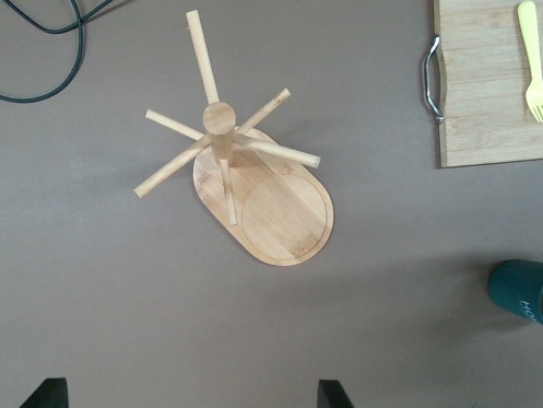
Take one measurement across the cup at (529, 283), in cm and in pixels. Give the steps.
True size ≈ 7.5 cm
Edges: (525, 317), (533, 261)
Size in pixels = sqrt((533 - 525)^2 + (317 - 261)^2) = 57 px
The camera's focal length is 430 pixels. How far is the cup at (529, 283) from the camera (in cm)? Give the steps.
Distance = focal length * true size / size in pixels = 430 * 7.5 / 57 = 56.6 cm
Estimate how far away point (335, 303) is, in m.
0.613
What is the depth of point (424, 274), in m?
0.608
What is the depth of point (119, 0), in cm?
57.9
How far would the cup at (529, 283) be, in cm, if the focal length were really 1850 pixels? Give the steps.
Distance = focal length * true size / size in pixels = 1850 * 7.5 / 57 = 243.4 cm
